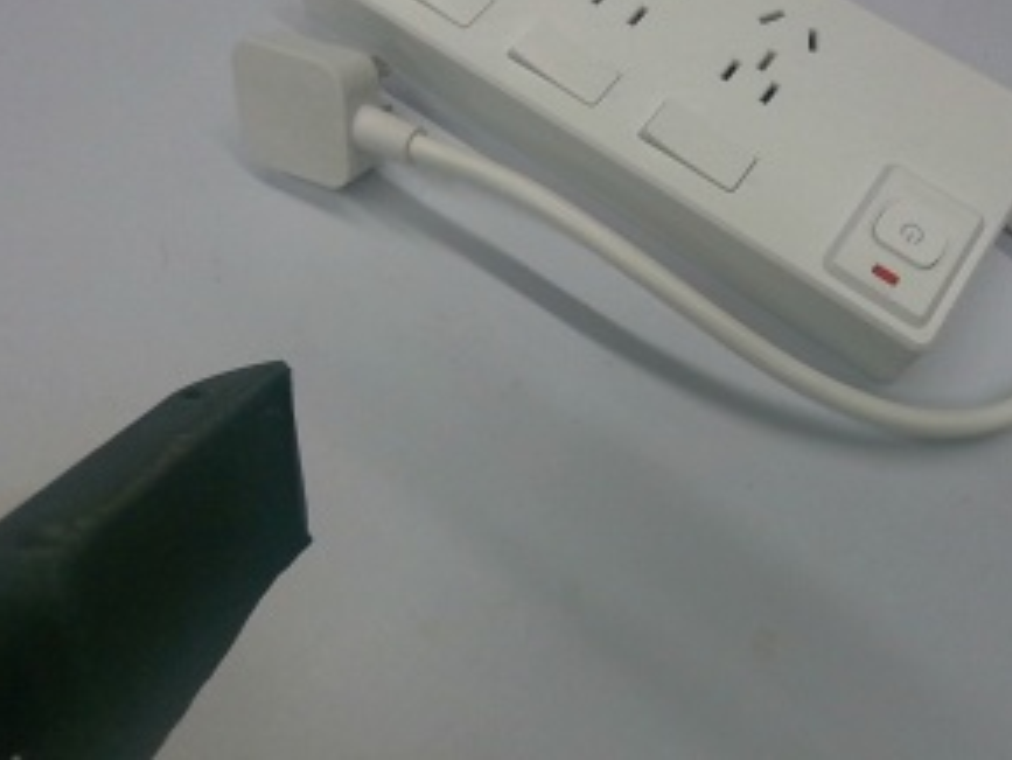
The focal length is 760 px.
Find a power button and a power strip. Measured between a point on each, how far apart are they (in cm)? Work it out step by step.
Power button: pixel (912, 229), depth: about 19.1 cm
Power strip: pixel (726, 103), depth: about 20.5 cm
Gap in the image plane: about 5.7 cm
Depth gap = 20.5 - 19.1 = 1.4 cm
Distance = sqrt(gap in the image plane^2 + depth gap^2) = sqrt(5.7^2 + 1.4^2) = 5.9 cm
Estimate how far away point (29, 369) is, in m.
0.20
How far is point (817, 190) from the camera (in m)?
0.20
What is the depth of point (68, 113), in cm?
22.8
